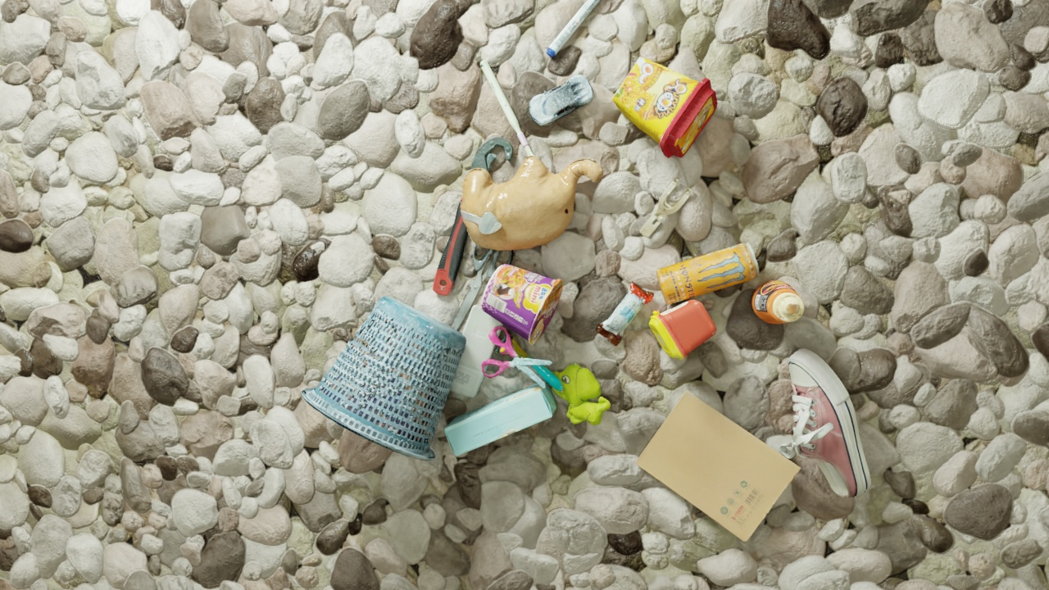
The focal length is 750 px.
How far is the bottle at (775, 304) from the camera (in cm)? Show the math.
Opposite edges: (751, 305), (804, 305)
Actual span ≈ 7.8 cm
Span in the image = 804 - 751 = 53 px
Distance from the camera = focal length · actual span / span in the image = 750 · 7.8 / 53 = 110.4 cm
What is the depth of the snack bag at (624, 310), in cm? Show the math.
Opposite edges: (643, 288), (605, 338)
Actual span ≈ 9.8 cm
Span in the image = √((643 - 605)² + (338 - 288)²) = 63 px
Distance from the camera = focal length · actual span / span in the image = 750 · 9.8 / 63 = 116.7 cm
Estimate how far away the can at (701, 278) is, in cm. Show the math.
Opposite edges: (660, 288), (756, 258)
Actual span ≈ 15.4 cm
Span in the image = √((756 - 660)² + (288 - 258)²) = 101 px
Distance from the camera = focal length · actual span / span in the image = 750 · 15.4 / 101 = 114.4 cm
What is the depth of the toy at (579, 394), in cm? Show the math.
Opposite edges: (566, 366), (598, 424)
Actual span ≈ 10.5 cm
Span in the image = √((598 - 566)² + (424 - 366)²) = 66 px
Distance from the camera = focal length · actual span / span in the image = 750 · 10.5 / 66 = 119.3 cm
